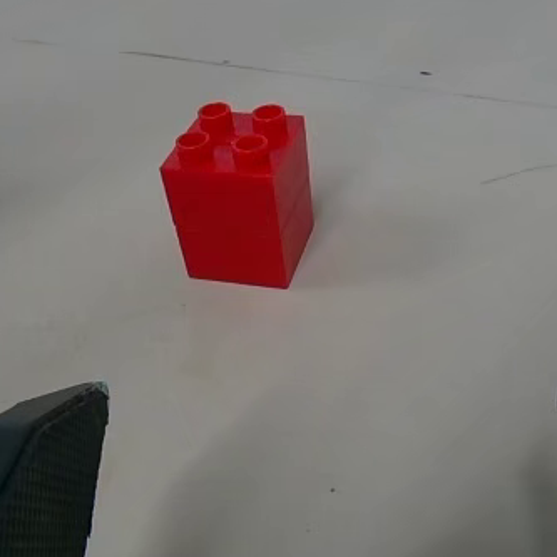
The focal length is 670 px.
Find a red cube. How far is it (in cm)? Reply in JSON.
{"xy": [238, 189], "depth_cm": 15.9}
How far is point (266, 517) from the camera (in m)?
0.129
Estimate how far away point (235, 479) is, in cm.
13.6
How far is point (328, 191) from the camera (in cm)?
20.4
